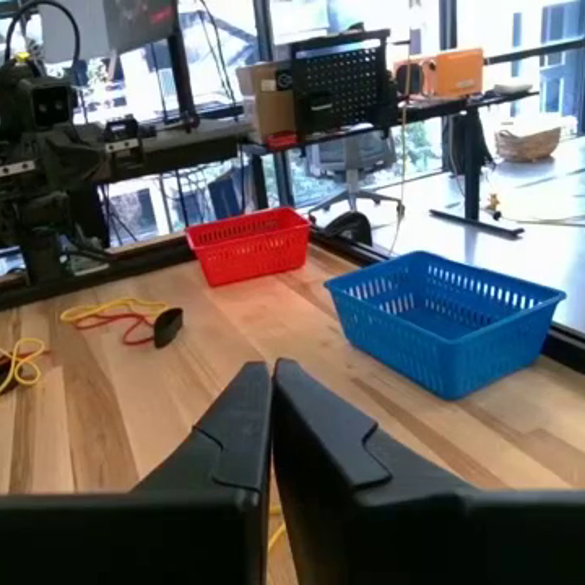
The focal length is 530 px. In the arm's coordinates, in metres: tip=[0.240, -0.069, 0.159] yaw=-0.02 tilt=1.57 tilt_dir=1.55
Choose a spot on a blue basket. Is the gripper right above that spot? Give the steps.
Blue basket: at (444, 317)
Going straight down, the gripper lands: below the picture
Gap right in the picture ≈ 0.166 m
Gap up in the picture ≈ 0.344 m
Picture right, in the arm's axes = (cos(yaw), sin(yaw)) = (cos(-0.02), sin(-0.02)) = (1.000, -0.020)
Picture up, in the arm's axes = (-sin(yaw), cos(yaw)) = (0.020, 1.000)
Move = gap right · picture right + gap up · picture up = 0.166 · (1.000, -0.020) + 0.344 · (0.020, 1.000) = (0.173, 0.341) m
Target = tip + move = (0.240, -0.069) + (0.173, 0.341) = (0.413, 0.272) m
Distance to move = √(0.173² + 0.341²) = 0.382 m
Lined up (within 0.02 m)? 0.382 ≥ 0.02, so no
